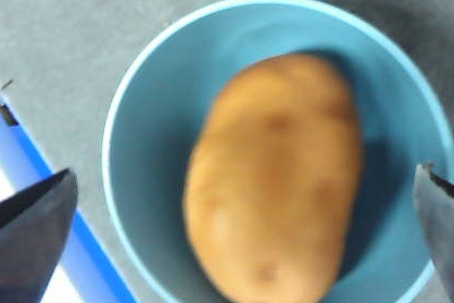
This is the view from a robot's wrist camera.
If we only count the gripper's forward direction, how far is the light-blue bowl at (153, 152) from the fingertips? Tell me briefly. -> I'd say 5.5 centimetres.
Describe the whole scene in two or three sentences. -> A smooth, oval potato lies inside a round bowl on a grey surface. Dark gripper fingers show at the left and right edges of the view. Part of a bright blue and white object is visible at the lower left.
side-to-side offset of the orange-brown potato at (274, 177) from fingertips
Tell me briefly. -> From here, 0.6 centimetres to the right.
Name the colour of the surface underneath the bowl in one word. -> Grey
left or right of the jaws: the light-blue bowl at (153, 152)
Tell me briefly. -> left
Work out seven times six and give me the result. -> It's 42.
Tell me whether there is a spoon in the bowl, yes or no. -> No, there's no spoon.
